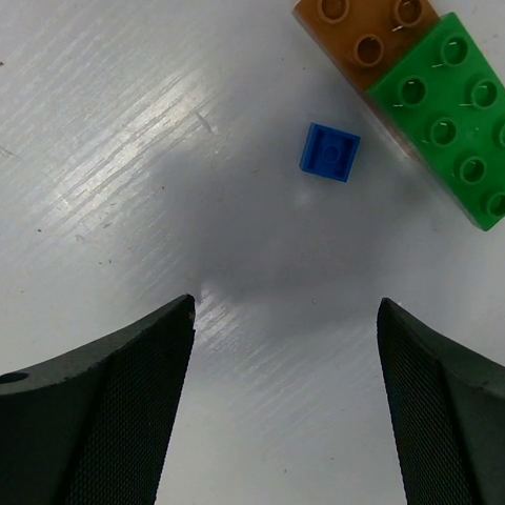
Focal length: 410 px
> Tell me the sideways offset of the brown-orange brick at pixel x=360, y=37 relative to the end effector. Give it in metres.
0.023 metres right.
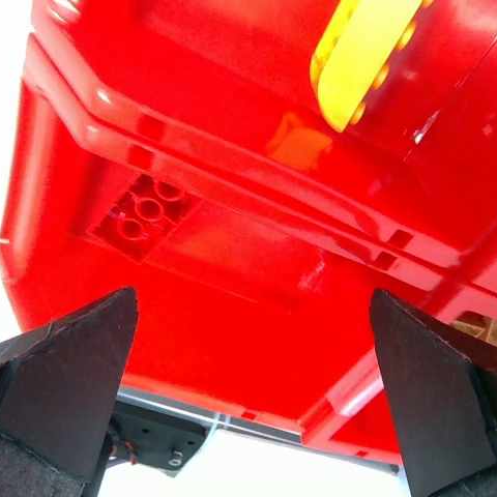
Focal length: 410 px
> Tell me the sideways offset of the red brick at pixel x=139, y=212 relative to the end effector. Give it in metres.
0.056 metres left.
